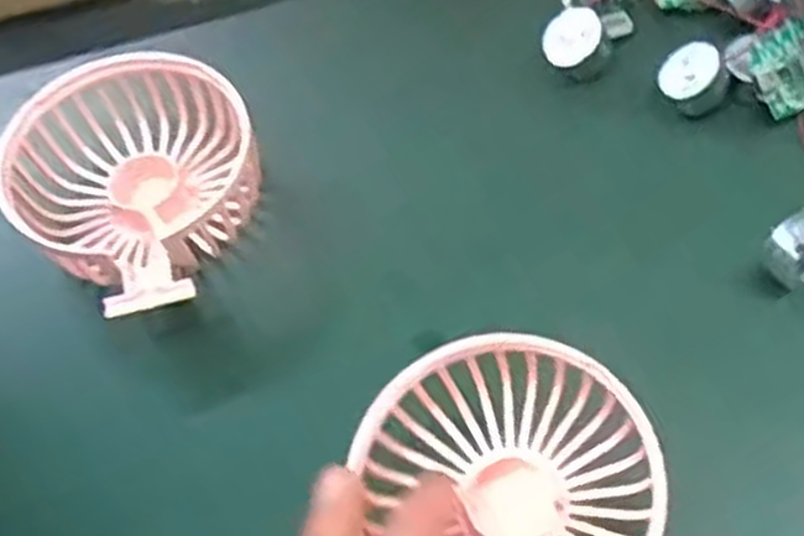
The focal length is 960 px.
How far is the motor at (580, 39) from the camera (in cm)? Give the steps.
Opposite edges: (575, 6), (575, 81)
Physical size ≈ 3.0 cm
Size in the image = 81 - 6 = 75 px
Depth = focal length · physical size / size in the image = 960 · 3.0 / 75 = 38.4 cm
